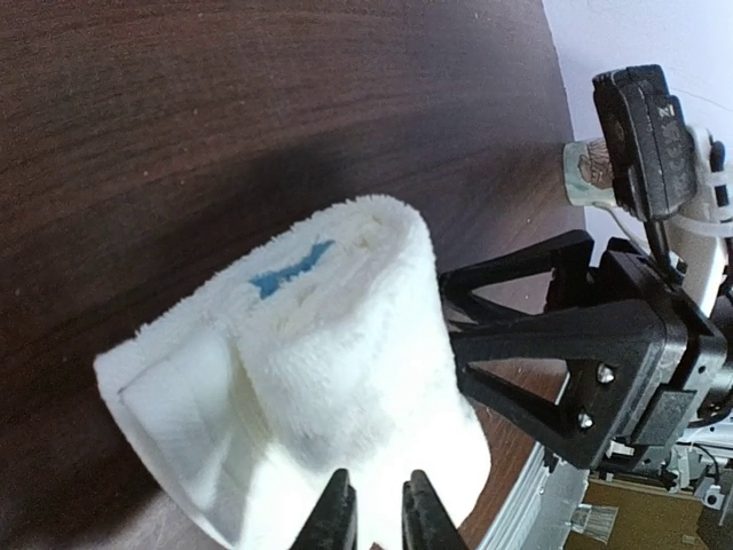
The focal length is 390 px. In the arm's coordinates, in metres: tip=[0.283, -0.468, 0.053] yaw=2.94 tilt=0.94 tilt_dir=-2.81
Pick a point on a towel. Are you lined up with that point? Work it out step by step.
Towel: pixel (304, 366)
Where the gripper would land, going straight down: (360, 478)
Error right in the picture: about -0.020 m
Error up in the picture: about 0.036 m
Picture right, in the arm's axes = (cos(yaw), sin(yaw)) = (cos(2.94), sin(2.94)) = (-0.980, 0.200)
Picture up, in the arm's axes = (-sin(yaw), cos(yaw)) = (-0.200, -0.980)
Move = error right * picture right + error up * picture up = -0.020 * (-0.980, 0.200) + 0.036 * (-0.200, -0.980) = (0.012, -0.039) m
Target = tip + move = (0.283, -0.468) + (0.012, -0.039) = (0.295, -0.507) m
Length of the move = sqrt(0.012^2 + (-0.039)^2) = 0.041 m
Lined up (within 0.02 m)? 0.041 >= 0.02, so no
